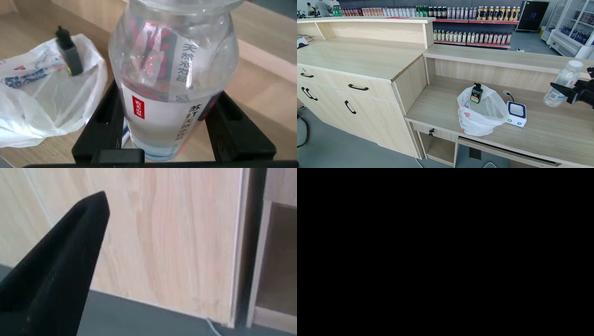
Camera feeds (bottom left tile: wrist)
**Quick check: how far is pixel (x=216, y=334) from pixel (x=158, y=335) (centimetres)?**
16.5 centimetres

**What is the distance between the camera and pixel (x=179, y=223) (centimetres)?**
72.7 centimetres

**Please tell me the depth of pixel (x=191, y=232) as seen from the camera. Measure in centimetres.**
73.7 centimetres

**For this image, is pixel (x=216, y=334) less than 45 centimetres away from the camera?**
No

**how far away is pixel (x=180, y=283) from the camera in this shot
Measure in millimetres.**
910 millimetres

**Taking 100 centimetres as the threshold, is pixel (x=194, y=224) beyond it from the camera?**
No

